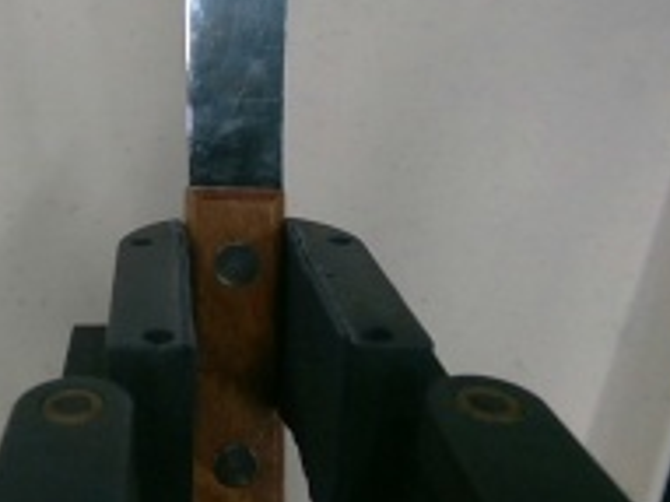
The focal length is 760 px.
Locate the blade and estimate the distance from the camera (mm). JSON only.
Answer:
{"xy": [240, 19], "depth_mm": 90}

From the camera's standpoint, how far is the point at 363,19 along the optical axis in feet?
0.532

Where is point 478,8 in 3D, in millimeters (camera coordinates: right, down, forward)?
(31, -54, 180)

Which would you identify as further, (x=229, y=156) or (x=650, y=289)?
(x=650, y=289)

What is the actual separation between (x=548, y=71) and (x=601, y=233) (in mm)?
39

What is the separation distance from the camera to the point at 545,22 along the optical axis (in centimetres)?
19.0

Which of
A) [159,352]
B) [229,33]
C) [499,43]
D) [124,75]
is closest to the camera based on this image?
[159,352]

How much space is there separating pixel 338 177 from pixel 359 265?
6.4 centimetres

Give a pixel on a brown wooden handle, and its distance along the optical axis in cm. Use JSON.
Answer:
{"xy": [240, 272], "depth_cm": 9.3}

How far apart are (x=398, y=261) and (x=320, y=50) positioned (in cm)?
4.5

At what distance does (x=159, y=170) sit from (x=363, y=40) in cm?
5.5

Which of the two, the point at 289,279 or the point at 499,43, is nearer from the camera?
the point at 289,279

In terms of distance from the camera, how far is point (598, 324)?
18.3 cm

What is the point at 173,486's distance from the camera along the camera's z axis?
2.92 inches

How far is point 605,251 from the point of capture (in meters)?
0.187

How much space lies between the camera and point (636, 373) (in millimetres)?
179

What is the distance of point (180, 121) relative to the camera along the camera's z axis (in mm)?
137

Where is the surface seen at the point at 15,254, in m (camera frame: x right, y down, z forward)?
(-0.052, 0.001, 0.117)

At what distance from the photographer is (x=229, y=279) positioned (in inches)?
3.65
